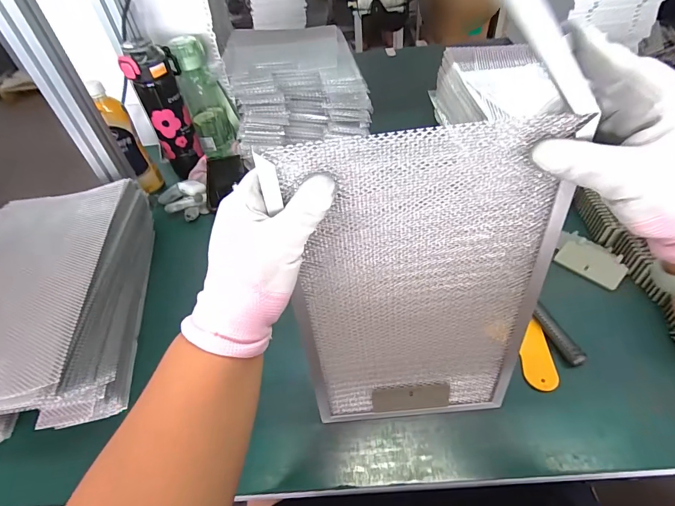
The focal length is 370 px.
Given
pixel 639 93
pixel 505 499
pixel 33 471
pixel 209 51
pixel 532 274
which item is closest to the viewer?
pixel 639 93

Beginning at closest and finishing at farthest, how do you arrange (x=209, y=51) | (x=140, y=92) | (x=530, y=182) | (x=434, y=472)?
(x=530, y=182) → (x=434, y=472) → (x=140, y=92) → (x=209, y=51)

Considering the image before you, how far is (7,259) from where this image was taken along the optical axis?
0.511 m

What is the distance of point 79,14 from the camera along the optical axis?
0.657m

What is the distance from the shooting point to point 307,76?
56.9 cm

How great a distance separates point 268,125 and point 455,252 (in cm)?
40.8

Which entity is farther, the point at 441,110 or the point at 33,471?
the point at 441,110

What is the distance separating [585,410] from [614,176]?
376mm

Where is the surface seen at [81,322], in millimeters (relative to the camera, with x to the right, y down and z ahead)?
(-294, 80, 424)

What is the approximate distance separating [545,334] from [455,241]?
0.281 m

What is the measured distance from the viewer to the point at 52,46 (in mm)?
497

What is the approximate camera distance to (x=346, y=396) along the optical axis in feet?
1.352

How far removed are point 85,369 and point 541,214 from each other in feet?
1.578

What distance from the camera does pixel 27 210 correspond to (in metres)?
0.565

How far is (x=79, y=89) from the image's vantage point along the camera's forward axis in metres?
0.543

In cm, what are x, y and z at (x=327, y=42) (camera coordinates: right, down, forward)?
(-1.7, -35.4, 62.2)

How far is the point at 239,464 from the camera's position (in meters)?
0.265

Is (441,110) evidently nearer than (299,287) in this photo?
No

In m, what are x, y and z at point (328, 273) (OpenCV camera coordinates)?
(-0.007, 0.017, 0.298)

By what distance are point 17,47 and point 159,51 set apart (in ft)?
0.700

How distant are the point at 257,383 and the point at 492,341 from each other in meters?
0.228

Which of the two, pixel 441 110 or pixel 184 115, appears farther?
pixel 441 110

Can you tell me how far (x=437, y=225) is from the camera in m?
0.281
